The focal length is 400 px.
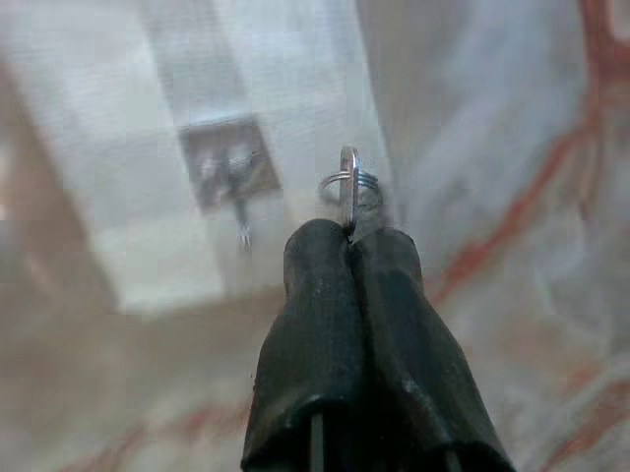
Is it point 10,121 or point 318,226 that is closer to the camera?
point 318,226

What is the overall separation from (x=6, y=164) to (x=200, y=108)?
7.0 centimetres

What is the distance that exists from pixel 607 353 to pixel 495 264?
0.130 meters

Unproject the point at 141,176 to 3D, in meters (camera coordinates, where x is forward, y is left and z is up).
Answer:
(0.149, 0.066, 0.023)

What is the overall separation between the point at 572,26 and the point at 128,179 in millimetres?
180

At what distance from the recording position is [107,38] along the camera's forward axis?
0.127 meters

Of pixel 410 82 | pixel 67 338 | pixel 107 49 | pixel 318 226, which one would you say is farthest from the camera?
pixel 67 338

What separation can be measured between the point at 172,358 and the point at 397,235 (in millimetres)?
146

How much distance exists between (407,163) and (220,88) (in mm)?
80

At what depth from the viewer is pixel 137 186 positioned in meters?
0.151

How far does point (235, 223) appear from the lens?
0.544ft

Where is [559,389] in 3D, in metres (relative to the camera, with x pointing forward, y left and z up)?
(0.267, -0.164, -0.103)

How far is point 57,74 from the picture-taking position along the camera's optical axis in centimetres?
12.9

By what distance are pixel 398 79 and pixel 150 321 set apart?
147 mm

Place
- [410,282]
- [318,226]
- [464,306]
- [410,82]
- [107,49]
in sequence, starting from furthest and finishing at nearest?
1. [464,306]
2. [410,82]
3. [107,49]
4. [318,226]
5. [410,282]

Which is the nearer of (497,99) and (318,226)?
(318,226)

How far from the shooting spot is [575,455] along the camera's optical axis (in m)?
0.315

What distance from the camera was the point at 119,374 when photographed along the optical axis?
0.191 m

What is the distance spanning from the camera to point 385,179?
0.552 feet

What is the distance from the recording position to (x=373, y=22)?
0.140 metres

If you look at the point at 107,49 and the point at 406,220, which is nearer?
the point at 107,49

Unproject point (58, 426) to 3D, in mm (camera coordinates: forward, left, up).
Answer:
(198, 129, -94)

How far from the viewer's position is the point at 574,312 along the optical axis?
9.14 inches
